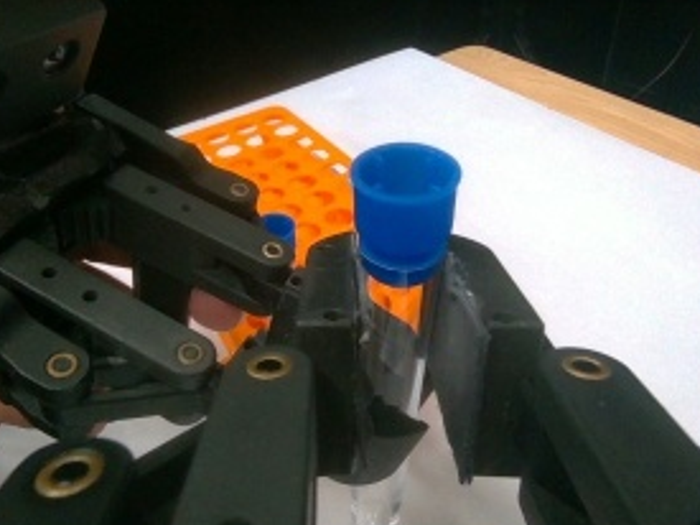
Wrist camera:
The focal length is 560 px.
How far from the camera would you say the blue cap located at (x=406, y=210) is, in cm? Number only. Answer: 7.0
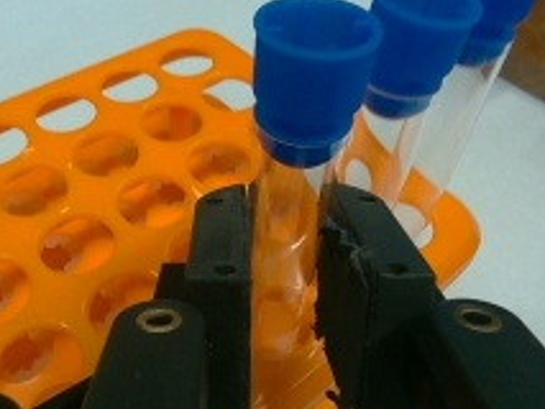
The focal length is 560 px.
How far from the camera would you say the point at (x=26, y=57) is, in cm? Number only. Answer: 25.7
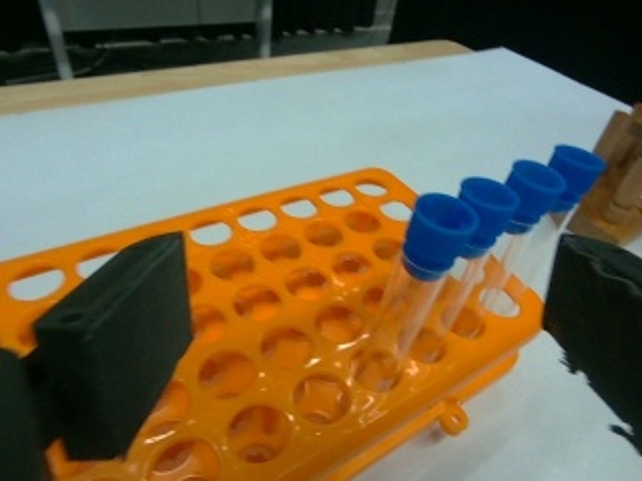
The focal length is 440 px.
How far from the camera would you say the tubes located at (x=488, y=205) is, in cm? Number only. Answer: 11.3
